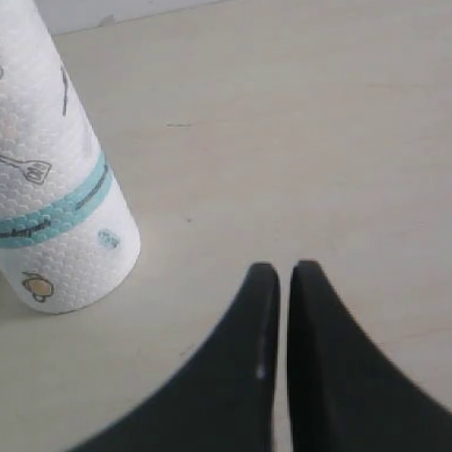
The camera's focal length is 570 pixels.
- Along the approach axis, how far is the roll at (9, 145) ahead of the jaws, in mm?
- To be level with the roll at (9, 145), the gripper must still advance 158 mm.
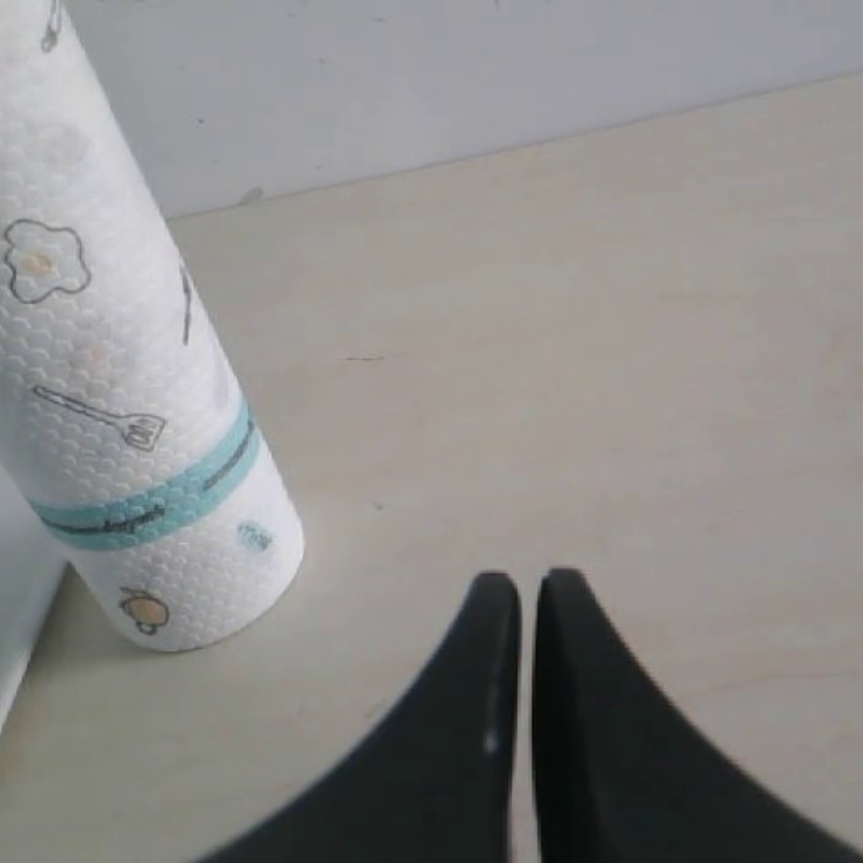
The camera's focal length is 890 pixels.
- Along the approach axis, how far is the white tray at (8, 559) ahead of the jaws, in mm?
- To be level with the white tray at (8, 559), the gripper must still advance 243 mm.
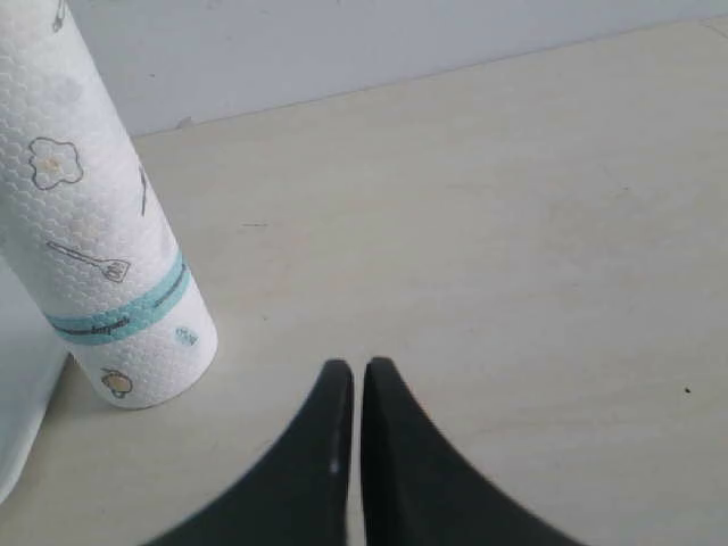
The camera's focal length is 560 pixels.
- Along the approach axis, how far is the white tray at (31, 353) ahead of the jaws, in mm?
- To be level with the white tray at (31, 353), the gripper must still advance 242 mm.
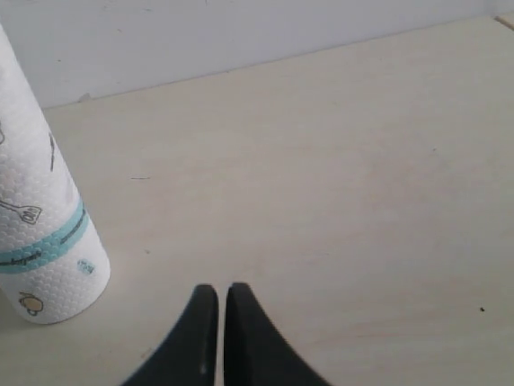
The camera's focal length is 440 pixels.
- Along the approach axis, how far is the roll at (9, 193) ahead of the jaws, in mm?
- To be level with the roll at (9, 193), the gripper must still advance 158 mm.
